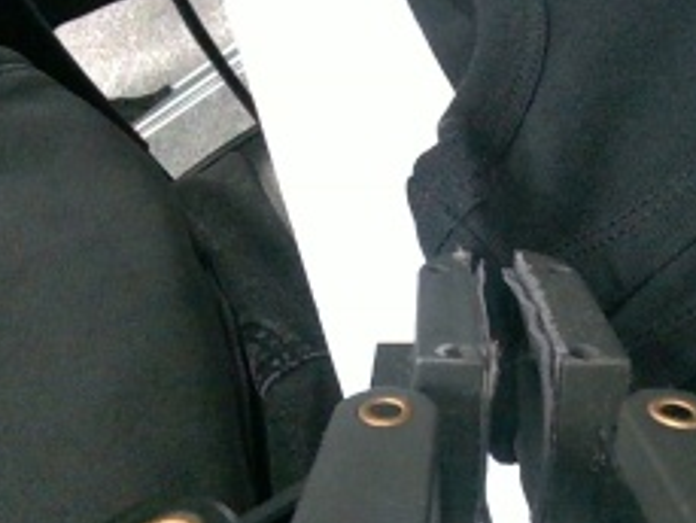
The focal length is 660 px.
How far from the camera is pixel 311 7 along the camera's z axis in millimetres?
212

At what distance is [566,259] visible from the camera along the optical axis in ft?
0.413

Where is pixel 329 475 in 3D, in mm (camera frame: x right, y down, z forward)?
(-2, 21, 64)

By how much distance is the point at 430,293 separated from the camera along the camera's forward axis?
103 millimetres

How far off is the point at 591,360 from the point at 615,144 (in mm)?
75

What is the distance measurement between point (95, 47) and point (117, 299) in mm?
1512

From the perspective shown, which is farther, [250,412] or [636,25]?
[250,412]

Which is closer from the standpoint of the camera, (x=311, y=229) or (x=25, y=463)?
(x=311, y=229)

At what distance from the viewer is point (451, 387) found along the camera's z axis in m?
0.081

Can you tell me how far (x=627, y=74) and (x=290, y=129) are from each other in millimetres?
95

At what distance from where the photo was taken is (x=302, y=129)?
192mm

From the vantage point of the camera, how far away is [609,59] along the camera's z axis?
0.146 meters

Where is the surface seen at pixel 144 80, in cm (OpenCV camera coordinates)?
(-41.5, -37.5, 141.9)

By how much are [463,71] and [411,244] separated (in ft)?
0.159

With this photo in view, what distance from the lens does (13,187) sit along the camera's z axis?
0.270 metres

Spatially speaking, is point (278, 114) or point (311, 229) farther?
point (278, 114)

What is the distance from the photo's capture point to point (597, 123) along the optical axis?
0.141 metres
